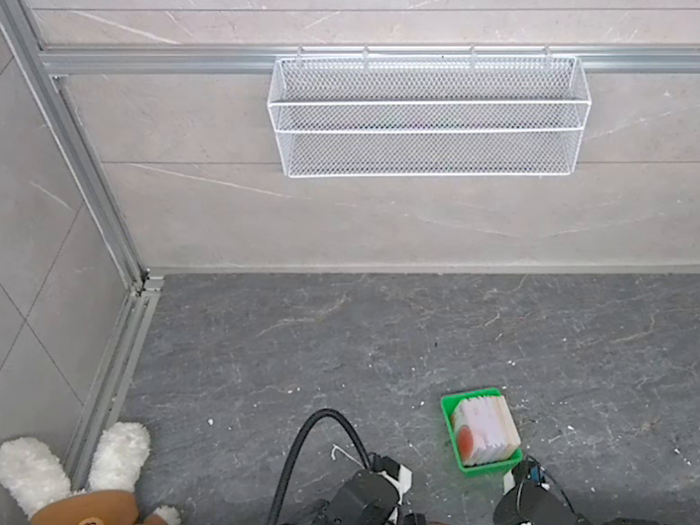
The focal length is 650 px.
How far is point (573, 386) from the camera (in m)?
1.073
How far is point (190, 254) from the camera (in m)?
1.235
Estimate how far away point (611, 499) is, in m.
0.948
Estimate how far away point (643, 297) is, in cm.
119.8
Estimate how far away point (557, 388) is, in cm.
106.9
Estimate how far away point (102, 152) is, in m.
1.074
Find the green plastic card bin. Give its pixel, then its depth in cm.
(450, 402), 100.1 cm
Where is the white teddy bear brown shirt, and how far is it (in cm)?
(61, 517), 84.7 cm
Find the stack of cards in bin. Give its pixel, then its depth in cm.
(485, 429), 96.2 cm
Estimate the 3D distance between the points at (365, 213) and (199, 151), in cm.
29.3
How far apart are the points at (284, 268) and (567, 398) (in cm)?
58.7
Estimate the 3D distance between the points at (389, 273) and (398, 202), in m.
0.149
